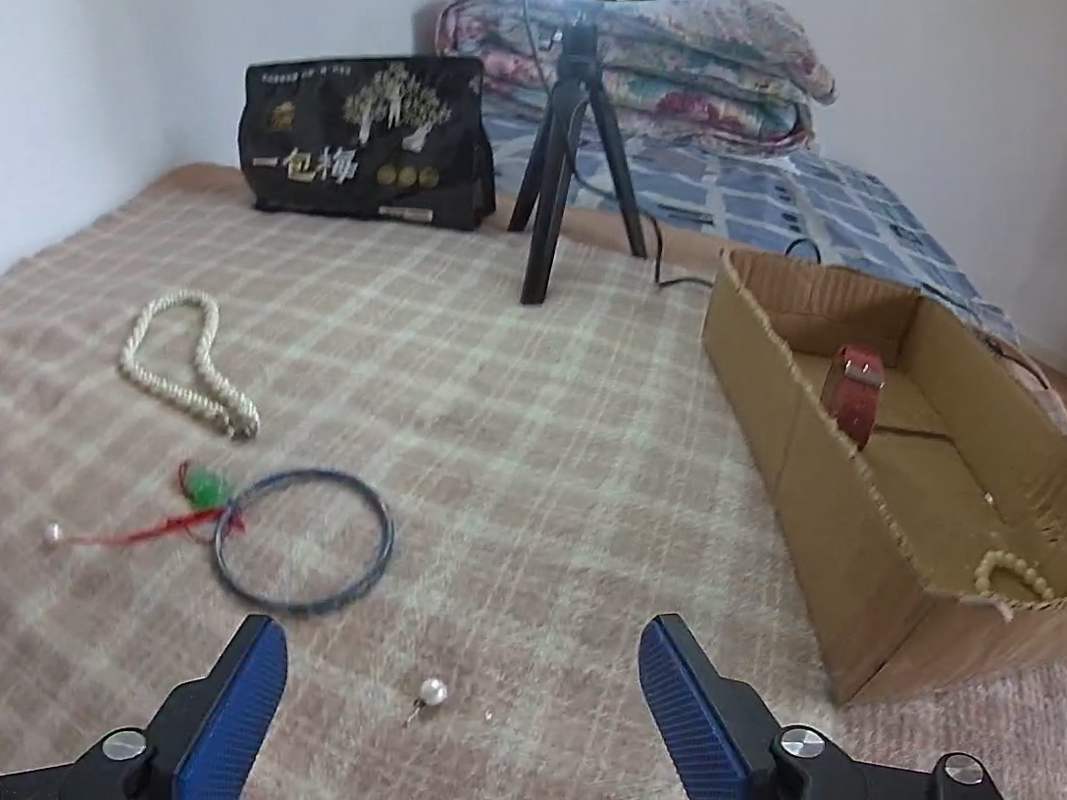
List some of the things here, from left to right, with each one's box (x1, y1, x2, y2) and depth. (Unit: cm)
pearl necklace: [119, 288, 260, 439]; 29.0 cm
black snack bag: [239, 56, 495, 230]; 44.5 cm
black tripod: [509, 15, 647, 305]; 37.2 cm
red leather belt: [821, 345, 884, 449]; 22.6 cm

